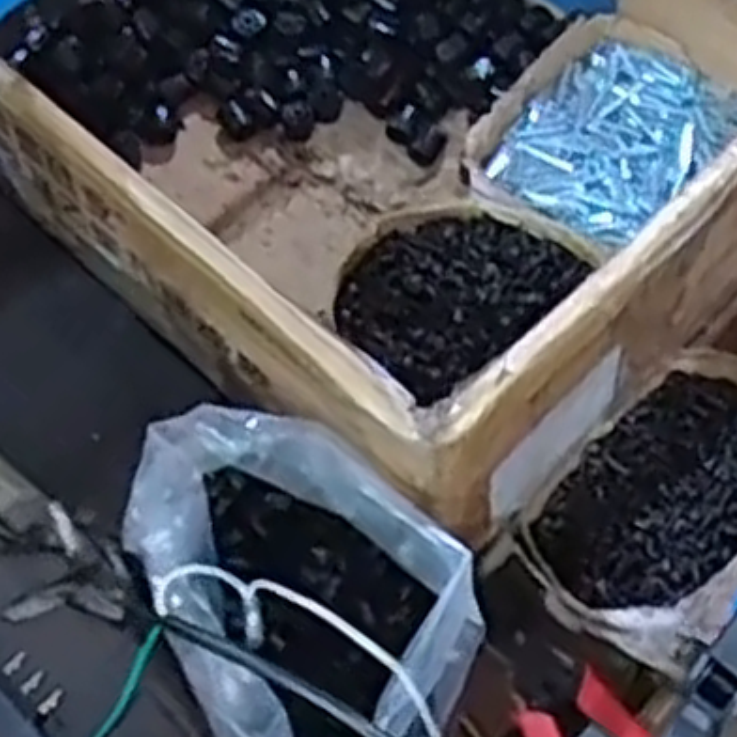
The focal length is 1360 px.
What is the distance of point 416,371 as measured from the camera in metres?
0.75

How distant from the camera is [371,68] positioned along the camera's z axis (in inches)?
36.13

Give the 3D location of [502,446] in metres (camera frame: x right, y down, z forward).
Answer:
(0.066, 0.038, 0.666)

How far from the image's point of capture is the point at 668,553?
0.73 meters

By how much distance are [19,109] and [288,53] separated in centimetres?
25.0

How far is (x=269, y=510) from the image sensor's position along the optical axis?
0.69 m

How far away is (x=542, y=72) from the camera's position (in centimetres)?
84.5

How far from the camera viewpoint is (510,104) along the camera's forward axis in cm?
82.9

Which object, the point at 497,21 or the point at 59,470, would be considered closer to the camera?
the point at 59,470

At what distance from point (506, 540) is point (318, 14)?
391 mm

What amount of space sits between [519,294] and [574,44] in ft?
0.64

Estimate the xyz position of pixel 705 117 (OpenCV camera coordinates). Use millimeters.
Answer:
(205, -152, 811)

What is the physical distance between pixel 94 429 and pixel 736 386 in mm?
380

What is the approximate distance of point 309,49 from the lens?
36.23 inches

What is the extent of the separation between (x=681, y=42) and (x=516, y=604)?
354 mm

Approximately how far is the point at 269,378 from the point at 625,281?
0.18m

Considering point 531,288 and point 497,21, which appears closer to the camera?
point 531,288

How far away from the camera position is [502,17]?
90.2 cm

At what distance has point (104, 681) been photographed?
57.6cm

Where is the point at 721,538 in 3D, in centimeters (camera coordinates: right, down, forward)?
(18.8, 9.0, 73.2)
